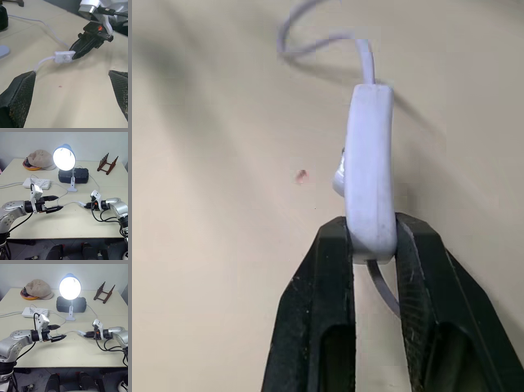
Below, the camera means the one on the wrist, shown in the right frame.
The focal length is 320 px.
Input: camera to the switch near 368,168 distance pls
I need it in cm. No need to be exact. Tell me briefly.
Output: In this image, the depth of the switch near 368,168 is roughly 9 centimetres.
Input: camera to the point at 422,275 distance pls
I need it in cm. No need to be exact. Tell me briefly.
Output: In this image, the depth of the point at 422,275 is roughly 7 centimetres.
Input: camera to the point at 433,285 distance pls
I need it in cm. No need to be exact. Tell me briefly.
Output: In this image, the depth of the point at 433,285 is roughly 6 centimetres.
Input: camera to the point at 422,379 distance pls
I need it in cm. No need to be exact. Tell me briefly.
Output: In this image, the depth of the point at 422,379 is roughly 7 centimetres.
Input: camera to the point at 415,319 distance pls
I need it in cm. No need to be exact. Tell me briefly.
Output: In this image, the depth of the point at 415,319 is roughly 7 centimetres.
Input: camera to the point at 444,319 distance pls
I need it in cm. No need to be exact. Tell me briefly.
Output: In this image, the depth of the point at 444,319 is roughly 6 centimetres.
